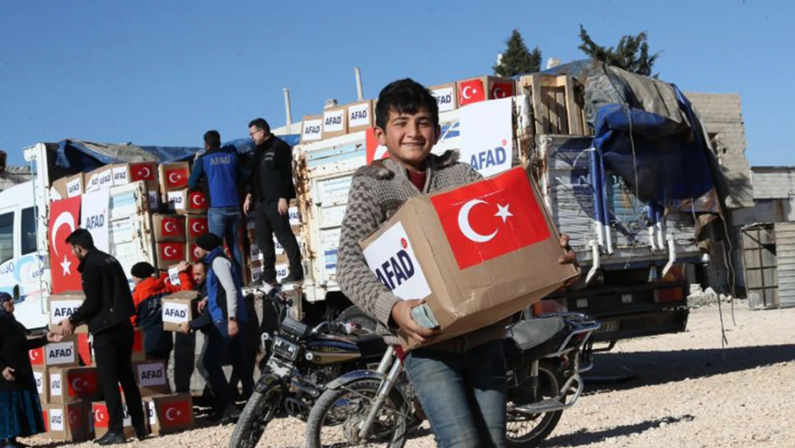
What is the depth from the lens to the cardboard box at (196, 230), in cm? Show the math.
Opposite edges: (194, 215), (194, 243)
True span across the view ≈ 33.2 cm
Apparent span = 243 − 215 = 28 px
Focal length ≈ 1170 px
Distance from the camera = focal length × true span ÷ apparent span = 1170 × 33.2 ÷ 28 = 1387.3 cm
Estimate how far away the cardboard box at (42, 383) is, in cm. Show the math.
Opposite edges: (39, 367), (42, 404)
True span across the view ≈ 35.8 cm
Apparent span = √((42 − 39)² + (404 − 367)²) = 37 px
Distance from the camera = focal length × true span ÷ apparent span = 1170 × 35.8 ÷ 37 = 1132.1 cm
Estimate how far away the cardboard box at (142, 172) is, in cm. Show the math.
Opposite edges: (128, 172), (157, 171)
True span across the view ≈ 34.2 cm
Apparent span = √((157 − 128)² + (172 − 171)²) = 29 px
Distance from the camera = focal length × true span ÷ apparent span = 1170 × 34.2 ÷ 29 = 1379.8 cm
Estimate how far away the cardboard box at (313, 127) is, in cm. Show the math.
Opposite edges: (311, 116), (311, 141)
True span across the view ≈ 26.1 cm
Apparent span = 141 − 116 = 25 px
Distance from the camera = focal length × true span ÷ apparent span = 1170 × 26.1 ÷ 25 = 1221.5 cm
